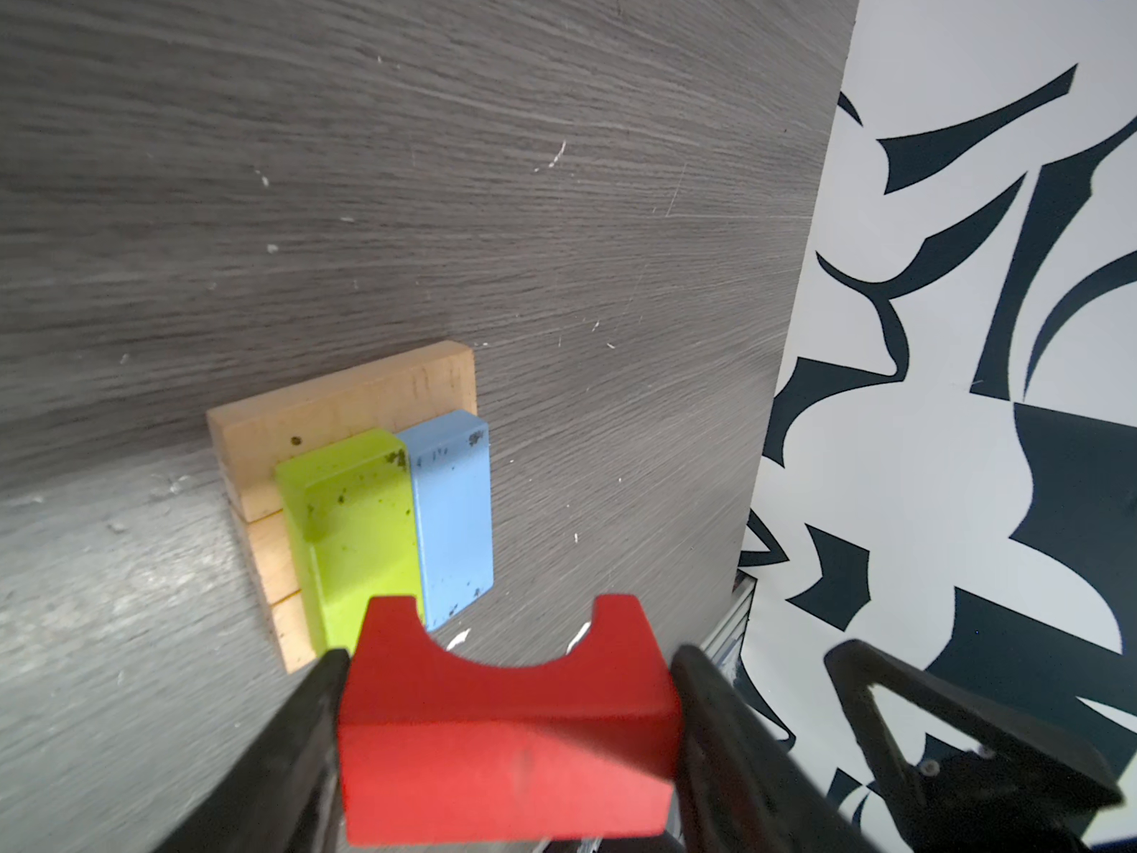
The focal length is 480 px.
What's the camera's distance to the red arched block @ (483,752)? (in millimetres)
73

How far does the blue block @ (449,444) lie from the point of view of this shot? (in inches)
5.4

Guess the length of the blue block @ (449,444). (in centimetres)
6.1

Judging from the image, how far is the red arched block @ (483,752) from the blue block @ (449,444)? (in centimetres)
7.6

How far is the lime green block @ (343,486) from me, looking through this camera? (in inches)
4.6

